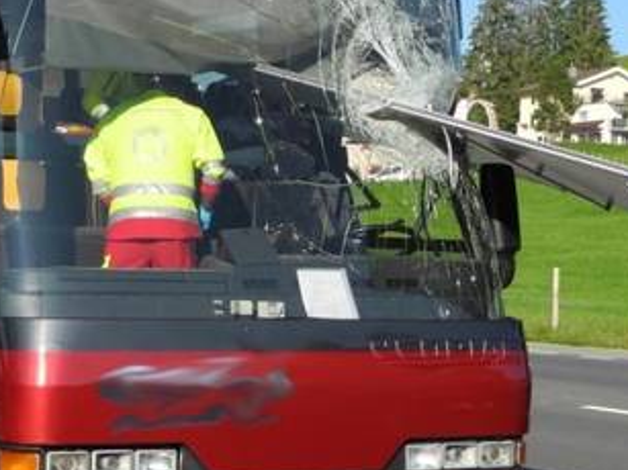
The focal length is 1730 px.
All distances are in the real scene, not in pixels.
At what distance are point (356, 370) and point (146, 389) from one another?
2.85 ft

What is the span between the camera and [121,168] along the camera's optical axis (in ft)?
21.9

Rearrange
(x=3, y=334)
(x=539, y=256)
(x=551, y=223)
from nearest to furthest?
(x=3, y=334) → (x=539, y=256) → (x=551, y=223)

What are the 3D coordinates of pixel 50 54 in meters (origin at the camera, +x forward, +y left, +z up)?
(6.56, 1.00, 0.69)

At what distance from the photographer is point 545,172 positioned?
7.47m

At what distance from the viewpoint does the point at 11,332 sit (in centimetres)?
609

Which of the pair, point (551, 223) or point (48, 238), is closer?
point (48, 238)

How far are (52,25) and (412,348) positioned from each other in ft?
6.11

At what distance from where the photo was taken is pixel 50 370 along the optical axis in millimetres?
6023

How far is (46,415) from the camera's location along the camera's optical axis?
6.01m

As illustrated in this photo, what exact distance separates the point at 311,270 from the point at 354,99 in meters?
0.81

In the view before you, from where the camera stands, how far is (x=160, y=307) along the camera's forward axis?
249 inches

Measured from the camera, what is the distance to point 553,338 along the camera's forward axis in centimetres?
2842

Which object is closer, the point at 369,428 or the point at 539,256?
the point at 369,428

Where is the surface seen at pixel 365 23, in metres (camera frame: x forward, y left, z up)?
(7.22, -0.21, 0.88)

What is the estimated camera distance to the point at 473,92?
27.1 ft

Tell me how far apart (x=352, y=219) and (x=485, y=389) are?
849 millimetres

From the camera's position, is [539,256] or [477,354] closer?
[477,354]

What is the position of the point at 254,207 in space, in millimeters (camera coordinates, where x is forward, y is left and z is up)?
(6817, 233, 109)

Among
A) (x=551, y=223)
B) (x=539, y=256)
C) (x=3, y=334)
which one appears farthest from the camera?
(x=551, y=223)

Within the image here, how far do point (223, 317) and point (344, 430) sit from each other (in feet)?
2.13

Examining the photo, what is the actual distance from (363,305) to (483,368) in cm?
56

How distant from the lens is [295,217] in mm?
6841
